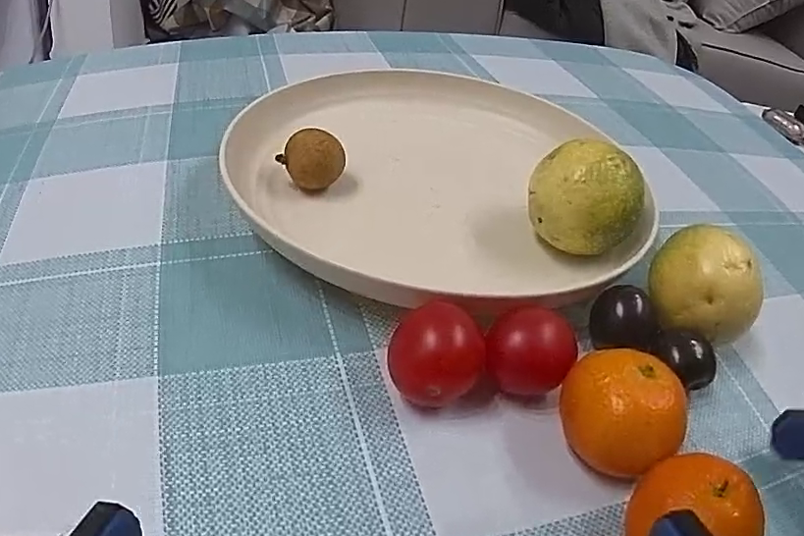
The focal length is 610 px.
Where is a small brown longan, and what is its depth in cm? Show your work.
Location: (315, 159)
Edge pixels: (290, 136), (336, 182)
Size in pixels = √((336 - 290)² + (182 - 136)²) = 65 px
Physical size ≈ 2.8 cm
Depth = focal length · physical size / size in pixels = 610 · 2.8 / 65 = 26.3 cm
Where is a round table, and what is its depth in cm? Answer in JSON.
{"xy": [15, 348], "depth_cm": 19.0}
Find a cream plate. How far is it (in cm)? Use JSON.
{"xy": [429, 249], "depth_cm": 24.5}
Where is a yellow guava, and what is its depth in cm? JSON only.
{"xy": [706, 284], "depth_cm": 19.4}
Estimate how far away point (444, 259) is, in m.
0.242
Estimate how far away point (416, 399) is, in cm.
18.2
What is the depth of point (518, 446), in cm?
18.5
